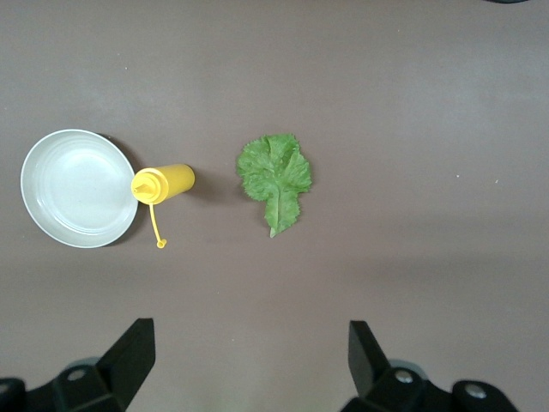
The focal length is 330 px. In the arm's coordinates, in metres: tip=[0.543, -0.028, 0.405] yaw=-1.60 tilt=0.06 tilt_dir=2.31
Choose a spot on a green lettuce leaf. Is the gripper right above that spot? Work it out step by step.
Green lettuce leaf: at (273, 169)
Going straight down, the gripper lands at: (277, 207)
Error right in the image ≈ -0.007 m
Error up in the image ≈ 0.062 m
Image right, in the arm's axes = (cos(yaw), sin(yaw)) = (cos(-1.60), sin(-1.60)) = (-0.029, -1.000)
Image up, in the arm's axes = (-sin(yaw), cos(yaw)) = (1.000, -0.029)
Move = error right × image right + error up × image up = -0.007 × (-0.029, -1.000) + 0.062 × (1.000, -0.029) = (0.062, 0.005) m
New position = tip + move = (0.543, -0.028) + (0.062, 0.005) = (0.605, -0.023) m
Distance to move = √(0.062² + 0.005²) = 0.062 m
Lined up (within 0.02 m)? 0.062 ≥ 0.02, so no
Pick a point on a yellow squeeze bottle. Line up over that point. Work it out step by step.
Yellow squeeze bottle: at (155, 184)
Going straight down, the gripper lands at: (277, 207)
Error right in the image ≈ -0.148 m
Error up in the image ≈ 0.049 m
Image right, in the arm's axes = (cos(yaw), sin(yaw)) = (cos(-1.60), sin(-1.60)) = (-0.029, -1.000)
Image up, in the arm's axes = (-sin(yaw), cos(yaw)) = (1.000, -0.029)
Move = error right × image right + error up × image up = -0.148 × (-0.029, -1.000) + 0.049 × (1.000, -0.029) = (0.053, 0.147) m
New position = tip + move = (0.543, -0.028) + (0.053, 0.147) = (0.596, 0.119) m
Distance to move = √(0.053² + 0.147²) = 0.156 m
Lined up before the move (within 0.02 m)? 0.156 ≥ 0.02, so no
